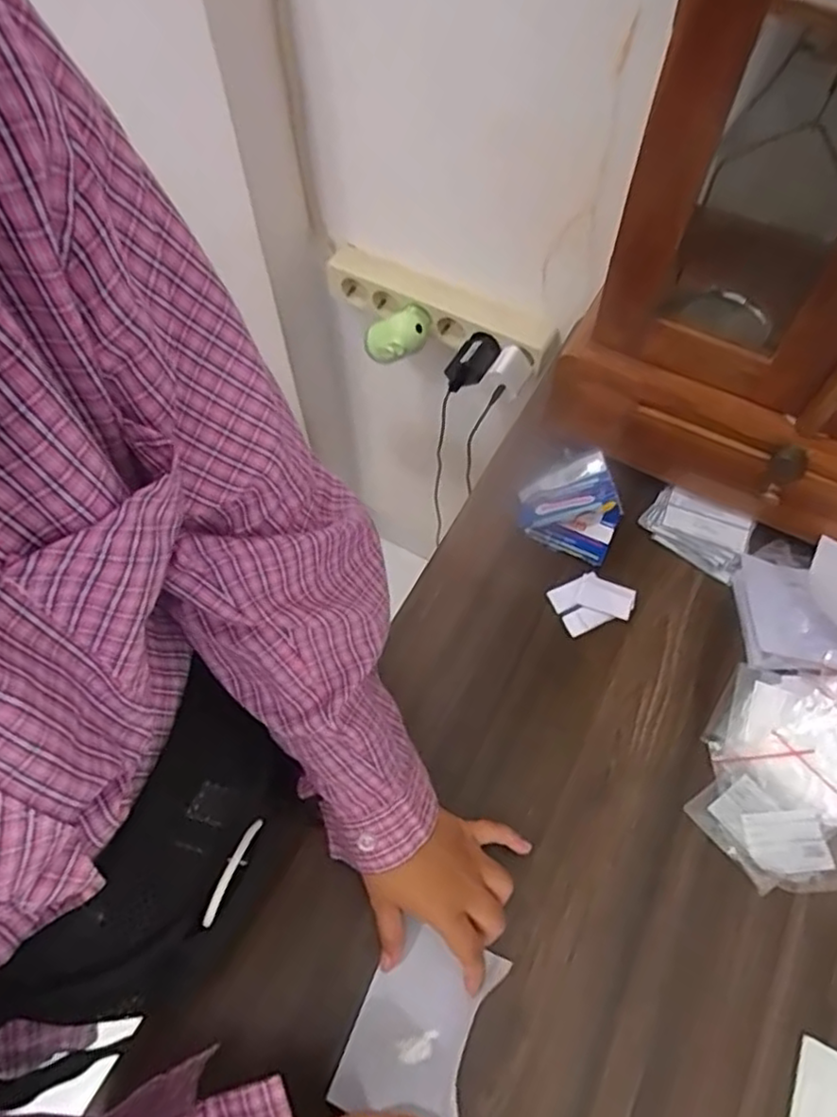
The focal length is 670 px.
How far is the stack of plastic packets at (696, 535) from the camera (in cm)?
57.4
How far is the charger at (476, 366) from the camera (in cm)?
77.6
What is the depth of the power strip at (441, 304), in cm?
81.1
